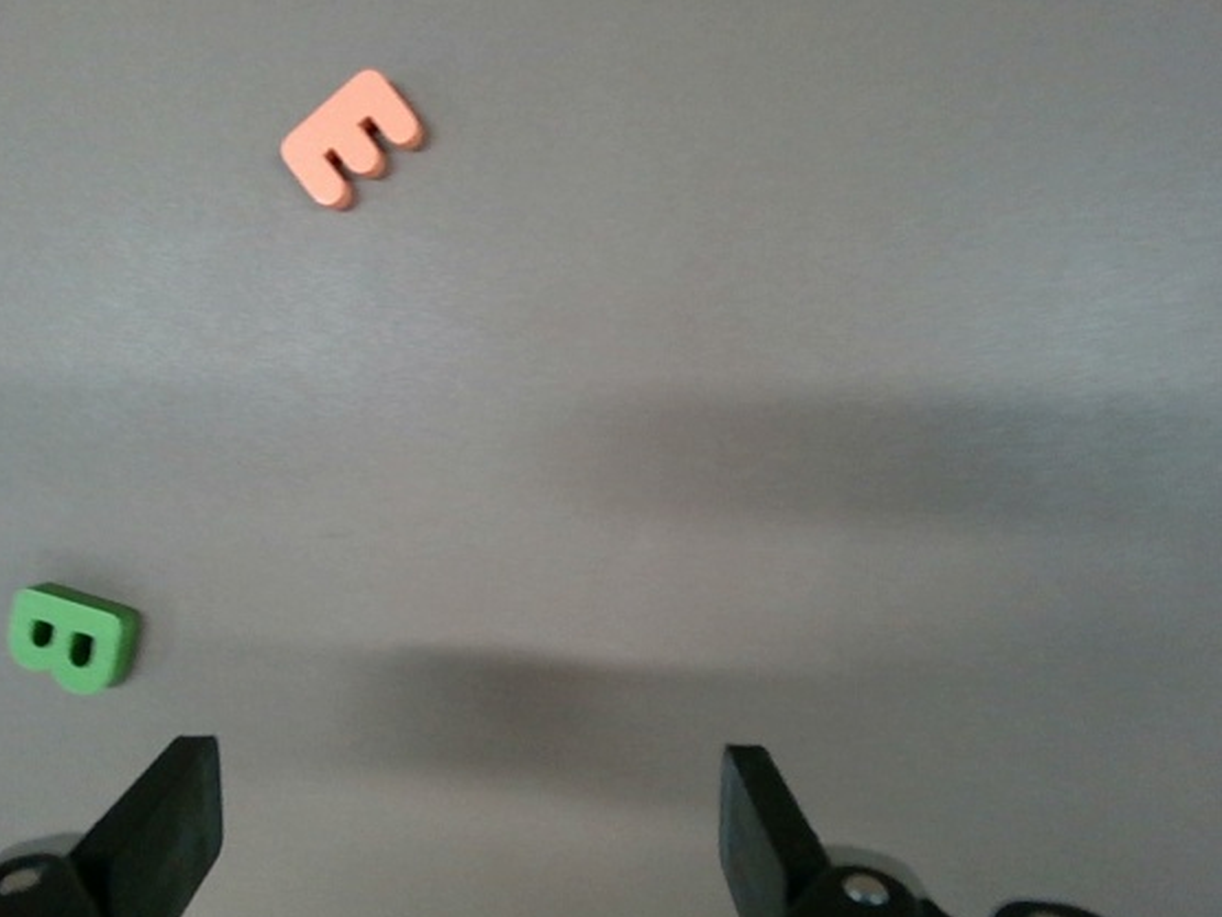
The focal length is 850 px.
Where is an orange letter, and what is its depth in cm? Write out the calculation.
Location: (335, 135)
Edges: (302, 182), (401, 98)
Size in the image = sqrt((401 - 302)^2 + (182 - 98)^2) = 130 px
Actual size: about 3.2 cm
Distance from the camera = focal length * actual size / size in the image = 850 * 3.2 / 130 = 20.9 cm
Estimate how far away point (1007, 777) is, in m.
0.213
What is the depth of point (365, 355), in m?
0.220
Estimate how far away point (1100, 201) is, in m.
0.199
